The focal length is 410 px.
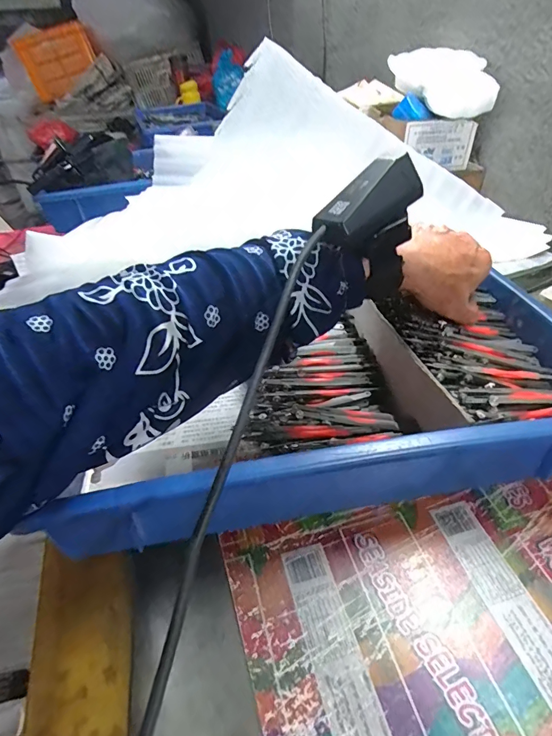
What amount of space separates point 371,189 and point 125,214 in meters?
0.559

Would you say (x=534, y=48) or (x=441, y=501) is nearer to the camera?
(x=441, y=501)

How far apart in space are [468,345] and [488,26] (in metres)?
0.525

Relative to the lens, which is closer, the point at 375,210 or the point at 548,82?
the point at 375,210

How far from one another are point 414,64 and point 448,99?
0.331ft

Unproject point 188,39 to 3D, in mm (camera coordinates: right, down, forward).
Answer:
(-429, -1614, 2001)

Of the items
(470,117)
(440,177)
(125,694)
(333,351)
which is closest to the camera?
(125,694)

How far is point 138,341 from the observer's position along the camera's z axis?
0.220m

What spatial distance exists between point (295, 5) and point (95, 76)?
100.6 centimetres

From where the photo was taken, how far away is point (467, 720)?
0.210m

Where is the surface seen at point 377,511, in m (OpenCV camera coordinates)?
(0.075, 0.105, 0.300)

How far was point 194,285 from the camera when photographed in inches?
9.18

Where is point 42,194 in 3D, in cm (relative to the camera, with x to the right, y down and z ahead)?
(-39.0, -28.9, 68.1)

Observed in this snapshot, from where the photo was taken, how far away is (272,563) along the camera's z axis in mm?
276

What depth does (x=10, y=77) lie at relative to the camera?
1631 mm

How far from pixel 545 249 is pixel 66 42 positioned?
6.044 feet

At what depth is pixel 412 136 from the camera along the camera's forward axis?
57.7 cm

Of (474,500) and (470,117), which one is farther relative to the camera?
(470,117)

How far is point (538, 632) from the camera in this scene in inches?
9.40

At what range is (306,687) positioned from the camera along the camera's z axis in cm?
22.3

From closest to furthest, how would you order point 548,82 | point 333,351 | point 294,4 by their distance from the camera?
1. point 333,351
2. point 548,82
3. point 294,4

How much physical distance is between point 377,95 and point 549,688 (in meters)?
0.808

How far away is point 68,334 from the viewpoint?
20.5cm
